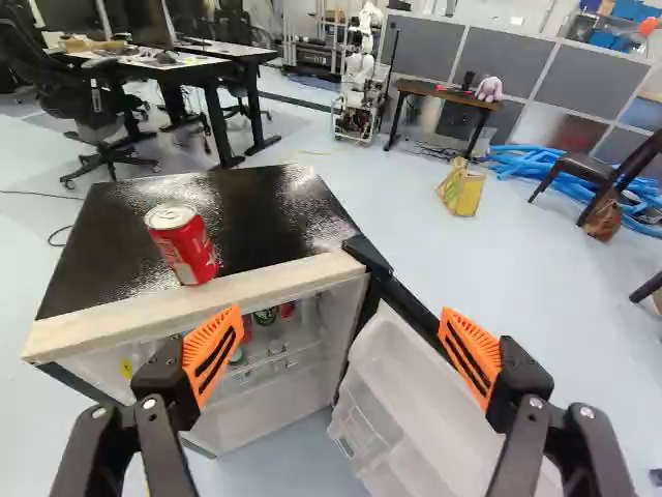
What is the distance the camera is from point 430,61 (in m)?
2.685

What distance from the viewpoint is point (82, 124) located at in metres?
1.534

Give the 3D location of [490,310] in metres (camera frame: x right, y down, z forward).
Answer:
(0.854, 0.281, 1.403)

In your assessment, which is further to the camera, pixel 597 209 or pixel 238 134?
pixel 238 134

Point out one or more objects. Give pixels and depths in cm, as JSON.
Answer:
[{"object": "plush toy", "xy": [490, 88], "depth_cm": 231.2}, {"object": "yellow bag", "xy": [462, 191], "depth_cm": 196.2}, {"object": "brown table", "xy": [445, 94], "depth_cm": 238.4}]

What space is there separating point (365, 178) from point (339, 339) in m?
2.006

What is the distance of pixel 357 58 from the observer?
2.346 metres

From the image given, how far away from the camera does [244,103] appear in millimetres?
3342

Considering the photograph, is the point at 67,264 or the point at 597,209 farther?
the point at 597,209

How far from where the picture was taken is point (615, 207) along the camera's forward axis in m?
1.930

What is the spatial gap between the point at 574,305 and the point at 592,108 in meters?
2.253

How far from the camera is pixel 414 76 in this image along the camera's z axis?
2818mm

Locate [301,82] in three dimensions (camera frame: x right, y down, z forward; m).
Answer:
(-0.764, -3.469, 4.755)

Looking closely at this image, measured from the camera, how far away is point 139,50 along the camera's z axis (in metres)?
1.544

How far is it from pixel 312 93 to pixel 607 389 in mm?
5048

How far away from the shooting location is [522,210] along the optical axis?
2.276 metres

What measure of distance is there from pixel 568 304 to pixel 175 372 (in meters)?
2.035

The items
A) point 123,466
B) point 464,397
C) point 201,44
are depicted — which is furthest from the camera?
point 201,44
